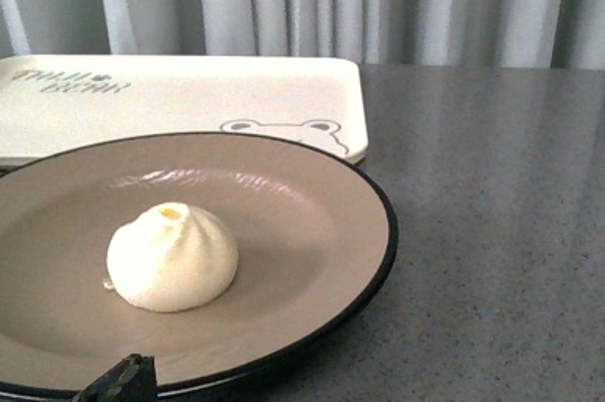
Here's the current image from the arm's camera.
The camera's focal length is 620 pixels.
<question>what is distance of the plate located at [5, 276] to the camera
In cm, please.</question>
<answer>Roughly 28.7 centimeters from the viewpoint.</answer>
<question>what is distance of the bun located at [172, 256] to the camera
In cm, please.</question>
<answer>Roughly 26.5 centimeters from the viewpoint.</answer>
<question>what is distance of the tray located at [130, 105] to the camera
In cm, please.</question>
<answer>Roughly 58.5 centimeters from the viewpoint.</answer>
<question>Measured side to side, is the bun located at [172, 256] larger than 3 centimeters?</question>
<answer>yes</answer>
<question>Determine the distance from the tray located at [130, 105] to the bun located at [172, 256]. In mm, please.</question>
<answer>About 369 millimeters, straight-line.</answer>
